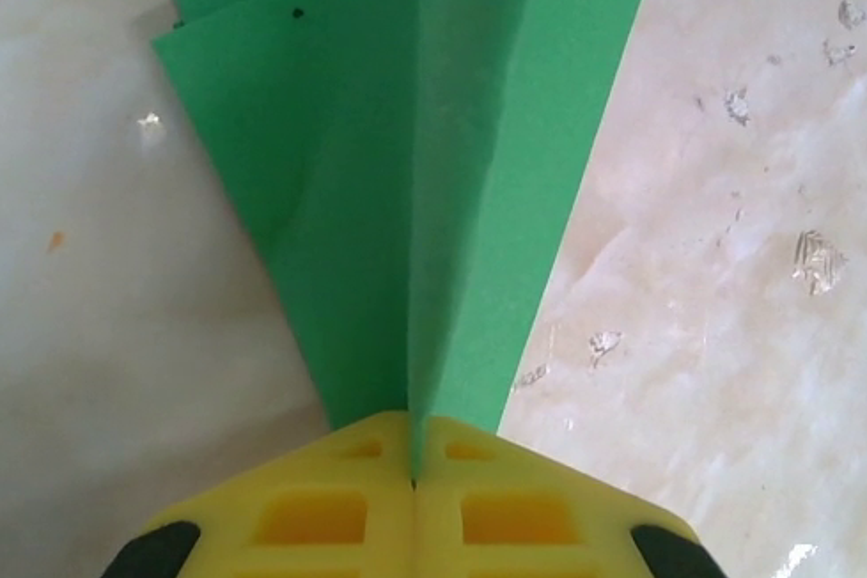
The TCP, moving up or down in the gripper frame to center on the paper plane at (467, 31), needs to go 5 centimeters up.
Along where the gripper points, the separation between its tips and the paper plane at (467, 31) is 3 centimeters.
